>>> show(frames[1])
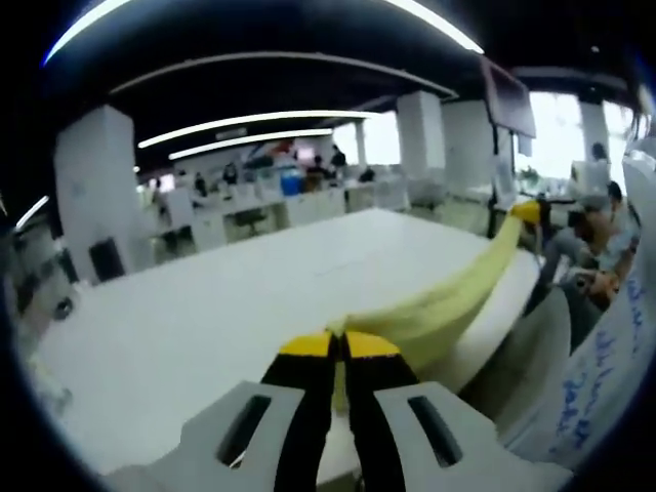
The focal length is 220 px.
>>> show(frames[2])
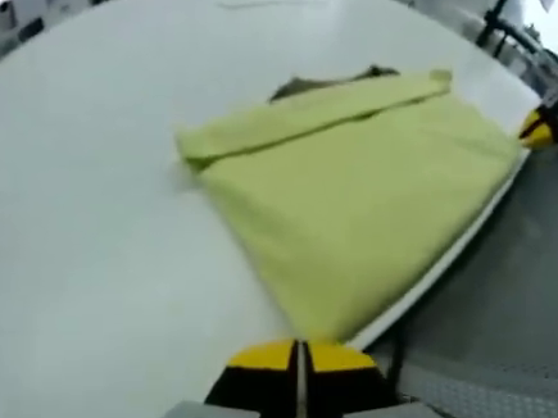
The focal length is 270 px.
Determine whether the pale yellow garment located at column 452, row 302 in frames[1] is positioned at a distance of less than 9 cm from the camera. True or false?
False.
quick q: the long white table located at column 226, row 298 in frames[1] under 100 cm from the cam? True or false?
True.
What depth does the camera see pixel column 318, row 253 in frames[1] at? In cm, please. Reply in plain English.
The distance between the lens and pixel column 318, row 253 in frames[1] is 91.9 cm.
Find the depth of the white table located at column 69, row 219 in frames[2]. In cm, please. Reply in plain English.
The white table located at column 69, row 219 in frames[2] is at a depth of 16.5 cm.
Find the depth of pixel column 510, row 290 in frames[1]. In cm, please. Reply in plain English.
Pixel column 510, row 290 in frames[1] has a depth from the camera of 48.7 cm.
